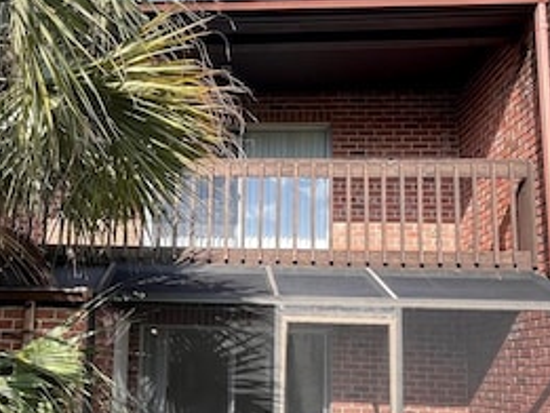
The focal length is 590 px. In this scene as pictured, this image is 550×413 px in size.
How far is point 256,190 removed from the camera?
7774 mm

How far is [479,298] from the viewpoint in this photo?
6433mm

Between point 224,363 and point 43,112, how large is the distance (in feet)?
17.4

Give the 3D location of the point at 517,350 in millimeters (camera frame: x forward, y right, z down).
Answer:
(8021, 2999, 1888)

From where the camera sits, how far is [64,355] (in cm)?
461

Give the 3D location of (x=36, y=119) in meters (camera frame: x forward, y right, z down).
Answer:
(3.75, -1.55, -0.56)

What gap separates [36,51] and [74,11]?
36cm

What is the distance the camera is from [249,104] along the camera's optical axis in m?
9.94

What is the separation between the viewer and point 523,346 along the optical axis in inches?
312

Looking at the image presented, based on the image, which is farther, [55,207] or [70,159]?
[55,207]

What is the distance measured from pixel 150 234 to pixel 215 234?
840 mm

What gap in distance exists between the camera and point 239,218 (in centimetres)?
770

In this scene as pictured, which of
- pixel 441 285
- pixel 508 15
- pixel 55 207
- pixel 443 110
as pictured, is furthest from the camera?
pixel 443 110

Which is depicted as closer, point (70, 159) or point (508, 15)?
point (70, 159)

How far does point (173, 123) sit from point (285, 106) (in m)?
5.40

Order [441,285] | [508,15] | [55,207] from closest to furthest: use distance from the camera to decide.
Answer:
[55,207]
[441,285]
[508,15]

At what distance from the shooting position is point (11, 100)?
13.0 ft

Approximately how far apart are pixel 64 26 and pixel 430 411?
715 cm

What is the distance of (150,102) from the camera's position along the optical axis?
14.8 feet

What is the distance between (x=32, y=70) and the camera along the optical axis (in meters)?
3.58

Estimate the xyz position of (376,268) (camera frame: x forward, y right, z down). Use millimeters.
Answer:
(7530, 1175, 799)

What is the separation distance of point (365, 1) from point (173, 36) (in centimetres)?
400

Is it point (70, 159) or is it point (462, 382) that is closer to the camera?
point (70, 159)
